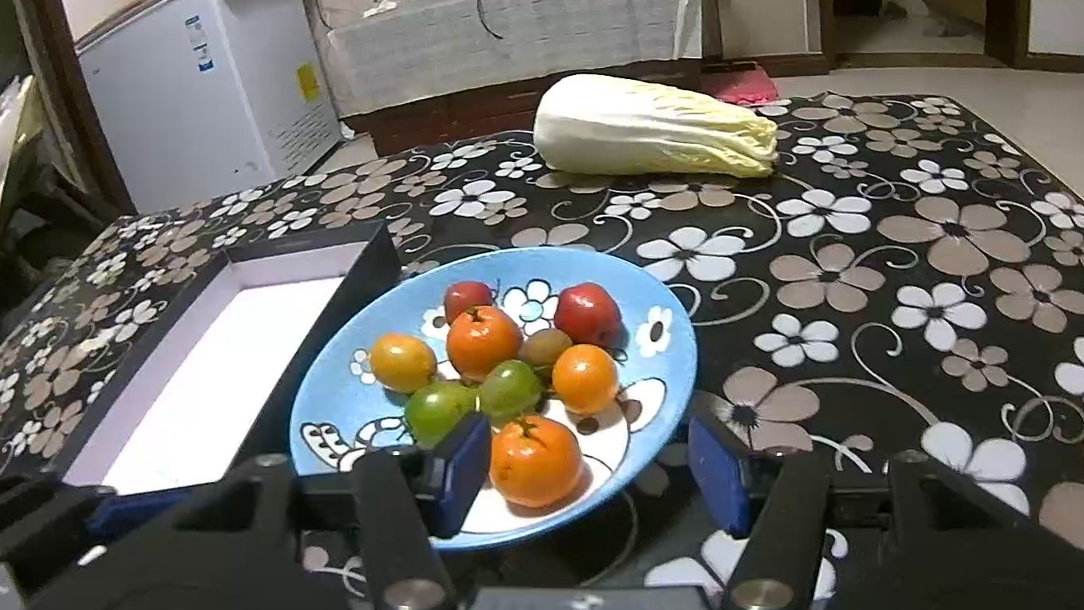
Prompt: How long does the cabbage at pixel <595, 122> measure from end to end? Round it. Say it as you would aloud.
Response: twenty centimetres

Prompt: How wide is the cabbage at pixel <595, 122> where the fingers would close on it? Round it. Say it as you would aloud.
Response: seven centimetres

Prompt: Tell me how far into the scene the cabbage at pixel <595, 122> sits, measured from the camera. Round it. Say it as you would aloud.
Response: forty-seven centimetres

